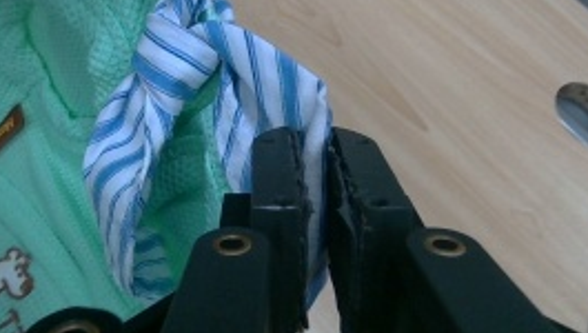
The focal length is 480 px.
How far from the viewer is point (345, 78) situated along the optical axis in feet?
0.913

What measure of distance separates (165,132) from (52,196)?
0.123m

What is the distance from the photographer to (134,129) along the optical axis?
9.8 cm

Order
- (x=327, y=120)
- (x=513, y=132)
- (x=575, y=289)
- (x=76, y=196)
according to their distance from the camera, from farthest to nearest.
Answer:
1. (x=513, y=132)
2. (x=575, y=289)
3. (x=76, y=196)
4. (x=327, y=120)

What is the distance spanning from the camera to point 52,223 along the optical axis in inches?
7.82

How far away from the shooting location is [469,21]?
12.59 inches

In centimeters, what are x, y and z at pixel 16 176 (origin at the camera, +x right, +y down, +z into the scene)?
(-12.0, 0.4, 20.2)

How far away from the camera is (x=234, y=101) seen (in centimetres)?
9.7

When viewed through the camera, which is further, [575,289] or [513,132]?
[513,132]

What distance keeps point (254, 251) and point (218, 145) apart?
0.035 metres

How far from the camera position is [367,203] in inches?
2.92

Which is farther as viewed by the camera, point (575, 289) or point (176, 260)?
point (575, 289)

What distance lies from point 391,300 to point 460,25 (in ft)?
0.922

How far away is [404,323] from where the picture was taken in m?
0.074

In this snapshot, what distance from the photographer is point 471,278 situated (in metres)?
0.064

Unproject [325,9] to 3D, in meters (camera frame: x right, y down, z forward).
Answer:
(0.019, -0.097, 0.296)

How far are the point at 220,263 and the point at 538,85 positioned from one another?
0.302 metres

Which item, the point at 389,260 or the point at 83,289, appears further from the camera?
the point at 83,289

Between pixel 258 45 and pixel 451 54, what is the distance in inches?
9.54

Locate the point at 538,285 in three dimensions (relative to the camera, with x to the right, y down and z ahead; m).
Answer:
(0.123, 0.060, 0.255)

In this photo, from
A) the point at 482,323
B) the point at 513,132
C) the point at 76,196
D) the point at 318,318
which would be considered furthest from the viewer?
the point at 513,132

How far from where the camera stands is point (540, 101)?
305 mm
